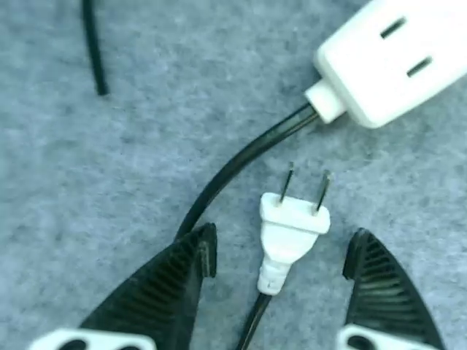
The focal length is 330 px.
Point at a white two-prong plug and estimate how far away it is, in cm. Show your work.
Location: (294, 222)
Endpoints: (261, 231), (325, 233)
Apparent span = sqrt((325 - 261)^2 + (233 - 231)^2) = 64 px
True span: about 2.3 cm
Distance from the camera = focal length * true span / apparent span = 330 * 2.3 / 64 = 11.9 cm
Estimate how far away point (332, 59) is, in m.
0.091
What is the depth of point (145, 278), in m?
0.094
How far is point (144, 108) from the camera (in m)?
0.117
